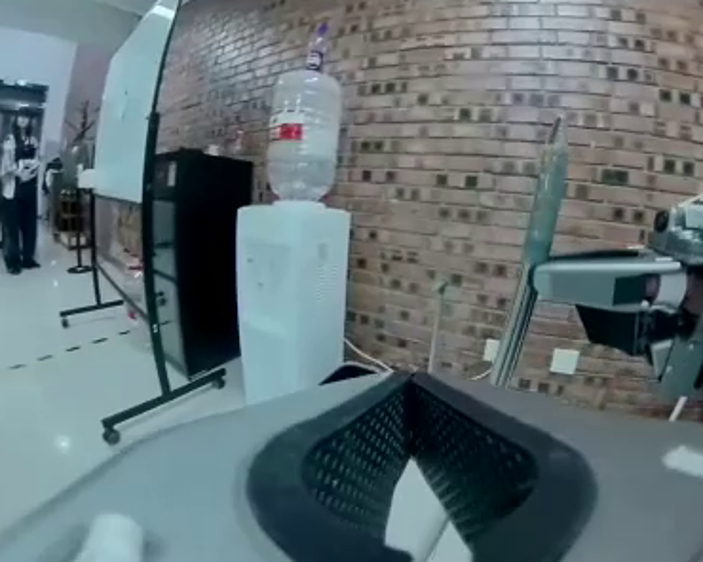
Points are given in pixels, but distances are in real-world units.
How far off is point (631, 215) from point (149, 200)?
1.600m

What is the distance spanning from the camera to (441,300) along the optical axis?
1.050 m

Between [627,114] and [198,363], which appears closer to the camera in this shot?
[627,114]

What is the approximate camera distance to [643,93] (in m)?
0.498

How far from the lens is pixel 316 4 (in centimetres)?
102.9

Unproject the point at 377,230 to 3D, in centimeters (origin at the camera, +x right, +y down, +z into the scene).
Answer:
(9.9, -19.9, 112.6)

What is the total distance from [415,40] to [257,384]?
1466 mm

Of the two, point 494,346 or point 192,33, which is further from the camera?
point 192,33

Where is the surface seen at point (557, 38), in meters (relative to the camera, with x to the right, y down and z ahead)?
(0.662, -0.798, 0.591)

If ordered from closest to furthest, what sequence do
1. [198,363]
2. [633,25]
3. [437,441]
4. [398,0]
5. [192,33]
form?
[437,441] → [633,25] → [398,0] → [198,363] → [192,33]

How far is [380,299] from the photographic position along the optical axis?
1192 millimetres

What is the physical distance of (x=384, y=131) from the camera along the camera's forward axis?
101.1 centimetres

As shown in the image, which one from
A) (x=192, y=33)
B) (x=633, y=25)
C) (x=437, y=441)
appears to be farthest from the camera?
(x=192, y=33)

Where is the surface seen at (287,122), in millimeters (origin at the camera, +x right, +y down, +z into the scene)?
(-218, -495, 834)

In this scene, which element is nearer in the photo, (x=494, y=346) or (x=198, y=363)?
(x=494, y=346)

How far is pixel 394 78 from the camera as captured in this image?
935 millimetres

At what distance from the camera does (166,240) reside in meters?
1.204

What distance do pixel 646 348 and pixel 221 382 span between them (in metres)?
1.490

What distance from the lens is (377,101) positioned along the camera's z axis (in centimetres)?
99.6

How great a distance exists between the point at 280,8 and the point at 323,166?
111.0 cm

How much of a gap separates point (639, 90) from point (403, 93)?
0.845 m

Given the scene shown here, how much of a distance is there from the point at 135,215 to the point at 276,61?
1.107m

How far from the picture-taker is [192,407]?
45.76 inches
